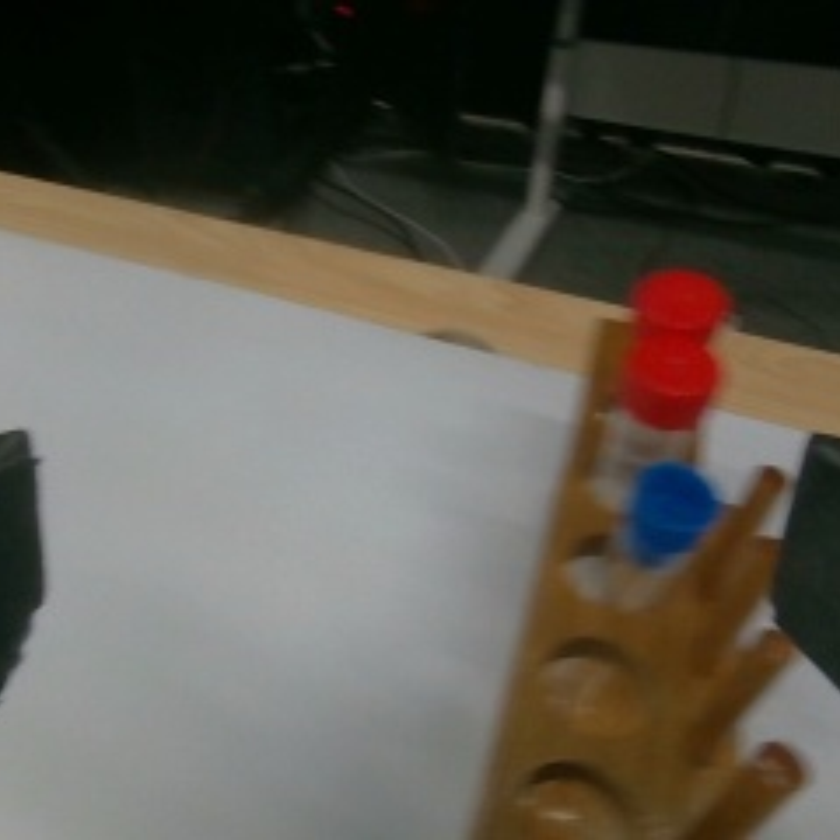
In reality, the blue cap is 0.020 m wide.
